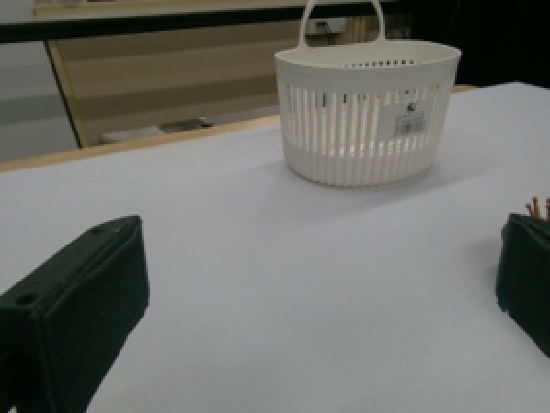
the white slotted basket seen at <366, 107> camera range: 28.0 centimeters
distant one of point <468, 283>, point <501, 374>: point <468, 283>
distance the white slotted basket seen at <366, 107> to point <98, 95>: 128.3 centimeters
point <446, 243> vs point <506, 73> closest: point <446, 243>
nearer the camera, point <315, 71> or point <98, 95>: point <315, 71>
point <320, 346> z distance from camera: 18.4 centimeters
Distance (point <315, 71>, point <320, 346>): 19.1 centimeters
